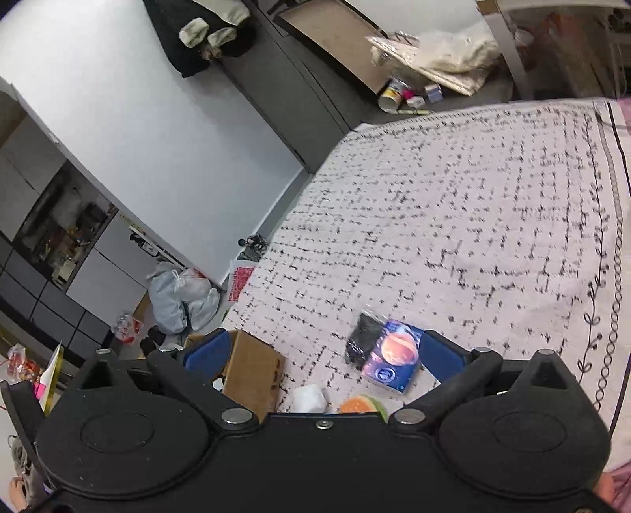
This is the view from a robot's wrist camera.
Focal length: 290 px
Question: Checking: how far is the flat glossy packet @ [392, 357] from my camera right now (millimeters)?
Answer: 285 mm

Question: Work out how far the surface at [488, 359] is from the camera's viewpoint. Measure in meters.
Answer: 0.078 m

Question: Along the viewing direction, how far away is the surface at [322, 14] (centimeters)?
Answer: 72.4 cm

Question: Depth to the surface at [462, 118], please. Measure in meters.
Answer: 0.499 m

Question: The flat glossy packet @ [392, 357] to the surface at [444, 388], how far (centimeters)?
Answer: 23.1 cm

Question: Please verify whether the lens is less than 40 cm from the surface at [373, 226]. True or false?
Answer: false

